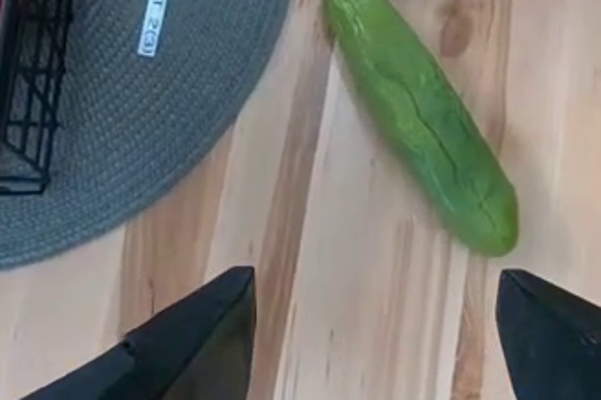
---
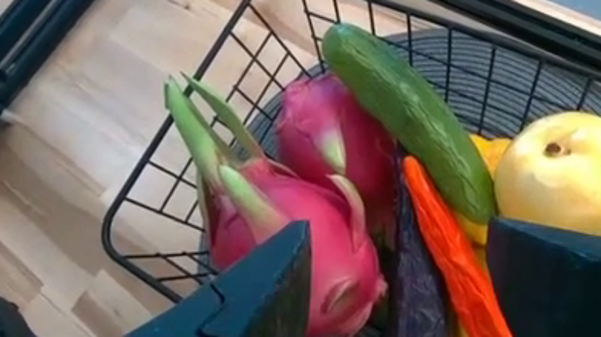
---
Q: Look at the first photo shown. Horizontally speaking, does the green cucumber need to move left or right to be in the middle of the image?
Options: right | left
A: left
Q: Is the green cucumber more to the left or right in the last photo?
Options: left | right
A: right
